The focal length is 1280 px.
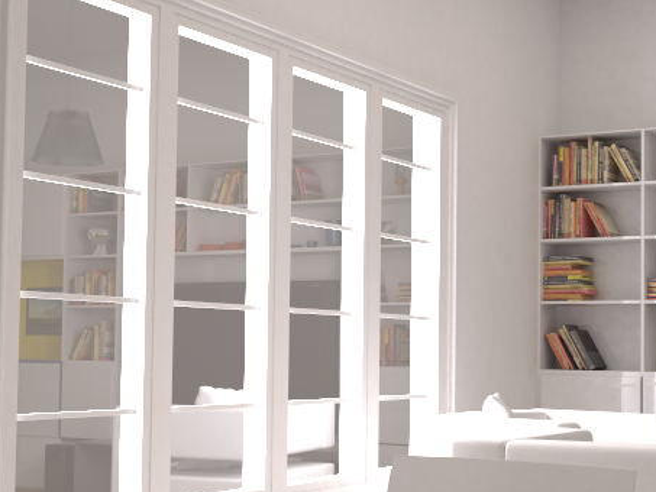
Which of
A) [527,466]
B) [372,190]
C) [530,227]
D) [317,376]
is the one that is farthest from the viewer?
[530,227]

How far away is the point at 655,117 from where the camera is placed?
8054 mm

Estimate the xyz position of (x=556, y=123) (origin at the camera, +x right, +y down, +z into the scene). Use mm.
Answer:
(1485, -793, 8315)

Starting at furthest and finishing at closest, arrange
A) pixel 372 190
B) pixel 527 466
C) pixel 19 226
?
pixel 372 190 > pixel 19 226 > pixel 527 466

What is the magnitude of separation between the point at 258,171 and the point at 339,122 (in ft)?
2.39

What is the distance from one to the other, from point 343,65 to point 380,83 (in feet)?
1.19

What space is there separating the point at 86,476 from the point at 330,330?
5.65 ft

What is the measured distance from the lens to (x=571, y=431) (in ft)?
14.5

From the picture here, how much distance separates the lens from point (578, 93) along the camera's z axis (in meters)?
8.34

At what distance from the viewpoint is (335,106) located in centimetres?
607

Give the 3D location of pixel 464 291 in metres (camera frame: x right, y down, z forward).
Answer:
(0.75, 0.25, 7.08)

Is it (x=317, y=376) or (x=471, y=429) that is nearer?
(x=471, y=429)

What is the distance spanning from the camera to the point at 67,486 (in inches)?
176

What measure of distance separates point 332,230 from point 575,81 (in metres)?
3.00

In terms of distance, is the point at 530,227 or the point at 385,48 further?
the point at 530,227

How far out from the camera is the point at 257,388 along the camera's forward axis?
215 inches

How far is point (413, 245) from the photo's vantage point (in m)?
6.70

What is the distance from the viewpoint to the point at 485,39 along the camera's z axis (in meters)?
7.42

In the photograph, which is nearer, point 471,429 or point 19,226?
point 19,226

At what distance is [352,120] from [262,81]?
76 cm

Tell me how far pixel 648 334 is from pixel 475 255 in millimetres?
1277

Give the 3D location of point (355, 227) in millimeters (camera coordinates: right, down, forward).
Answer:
(134, -86, 6197)

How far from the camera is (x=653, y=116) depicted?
26.4ft
